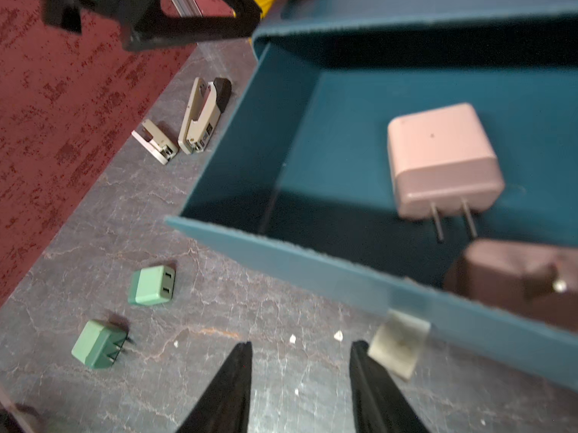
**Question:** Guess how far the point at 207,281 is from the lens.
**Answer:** Around 0.333 m.

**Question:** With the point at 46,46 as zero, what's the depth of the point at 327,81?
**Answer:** My estimate is -0.267 m.

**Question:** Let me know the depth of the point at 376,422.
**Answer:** I'd estimate 0.067 m.

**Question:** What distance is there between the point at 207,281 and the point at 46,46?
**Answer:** Looks like 0.474 m.

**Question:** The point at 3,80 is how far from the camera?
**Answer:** I'd say 0.410 m.

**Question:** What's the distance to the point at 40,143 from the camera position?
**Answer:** About 0.465 m from the camera.

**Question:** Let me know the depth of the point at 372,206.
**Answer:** The camera is 0.135 m from the point at 372,206.

